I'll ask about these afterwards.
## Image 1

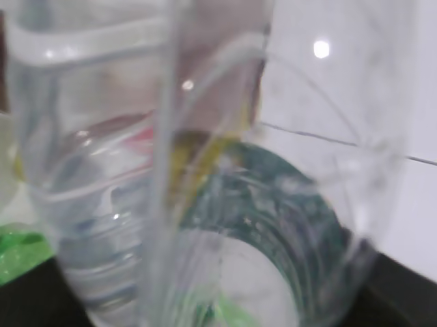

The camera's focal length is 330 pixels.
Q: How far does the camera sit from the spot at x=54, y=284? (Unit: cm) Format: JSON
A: {"estimate_cm": 6.9}
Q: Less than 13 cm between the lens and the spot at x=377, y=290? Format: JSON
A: {"estimate": true}
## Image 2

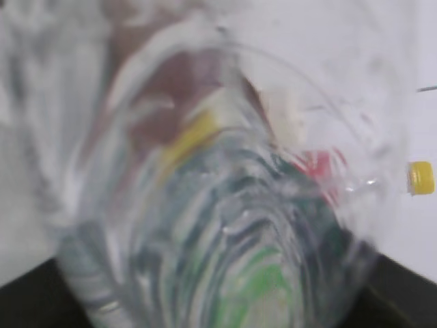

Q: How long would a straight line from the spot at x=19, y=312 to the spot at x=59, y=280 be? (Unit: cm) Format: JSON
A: {"estimate_cm": 1.2}
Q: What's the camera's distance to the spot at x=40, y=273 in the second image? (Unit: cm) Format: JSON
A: {"estimate_cm": 7.4}
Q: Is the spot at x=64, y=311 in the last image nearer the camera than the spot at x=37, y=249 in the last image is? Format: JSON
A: {"estimate": true}
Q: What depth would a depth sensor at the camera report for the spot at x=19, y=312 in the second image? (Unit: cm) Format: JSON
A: {"estimate_cm": 6.1}
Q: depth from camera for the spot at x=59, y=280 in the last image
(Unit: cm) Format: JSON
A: {"estimate_cm": 7.3}
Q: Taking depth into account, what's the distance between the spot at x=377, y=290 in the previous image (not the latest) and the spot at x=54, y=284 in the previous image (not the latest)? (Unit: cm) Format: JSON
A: {"estimate_cm": 6.5}
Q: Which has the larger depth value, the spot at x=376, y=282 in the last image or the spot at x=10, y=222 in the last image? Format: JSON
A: {"estimate": "spot at x=10, y=222 in the last image"}
